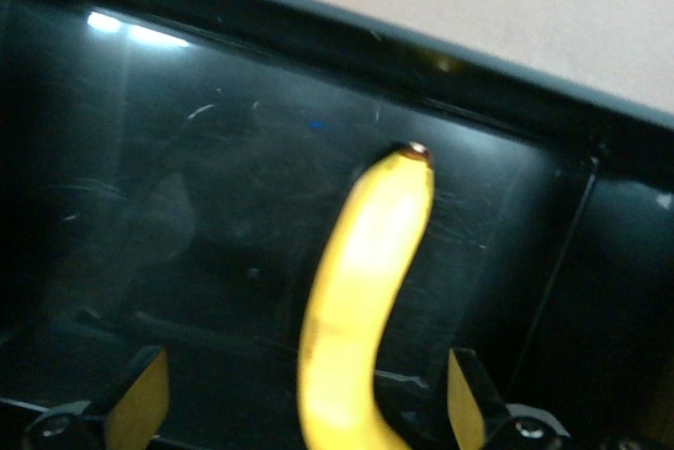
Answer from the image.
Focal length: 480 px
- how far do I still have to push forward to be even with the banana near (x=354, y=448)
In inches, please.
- 2.1 in
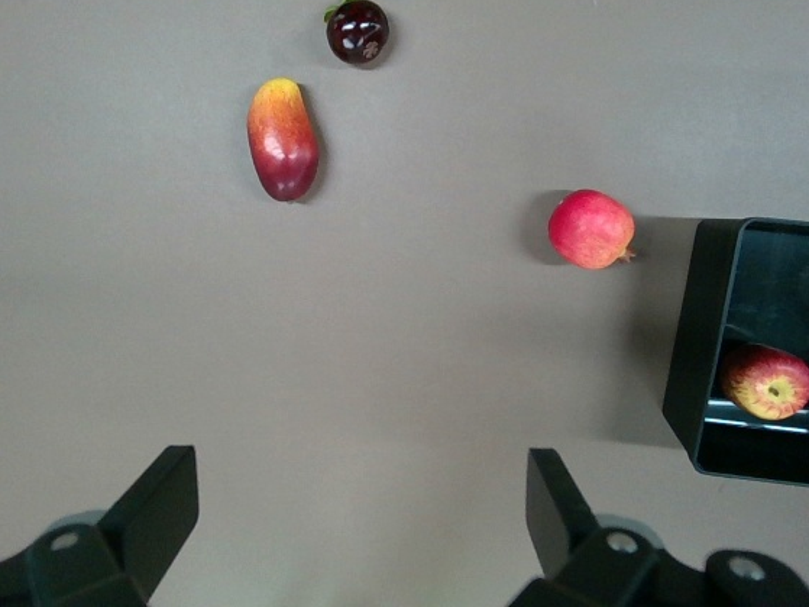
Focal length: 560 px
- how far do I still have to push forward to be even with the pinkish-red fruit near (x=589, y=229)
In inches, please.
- 14.4 in
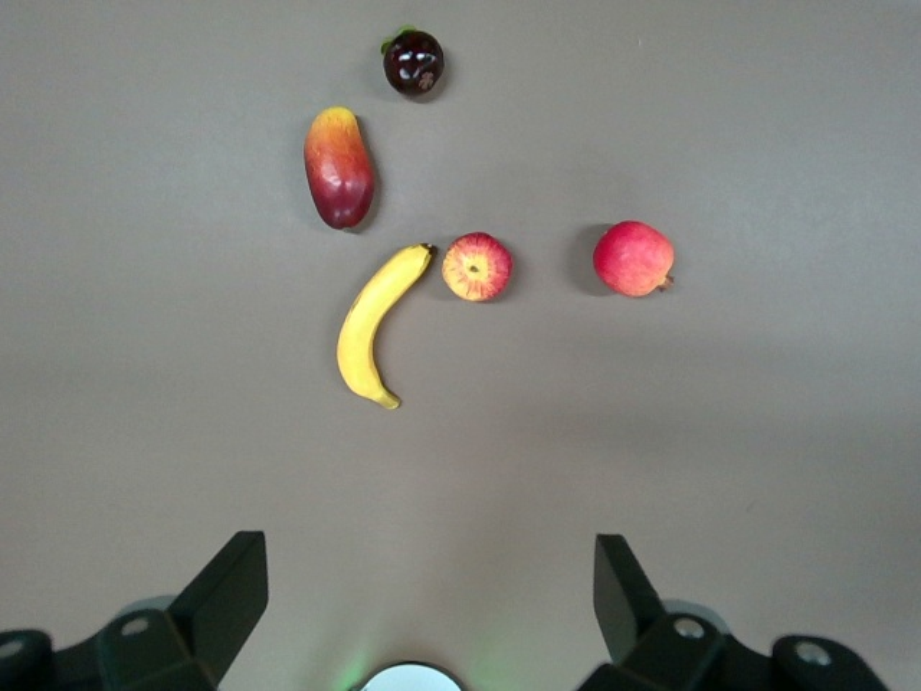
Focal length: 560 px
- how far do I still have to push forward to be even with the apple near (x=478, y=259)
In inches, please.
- 16.2 in
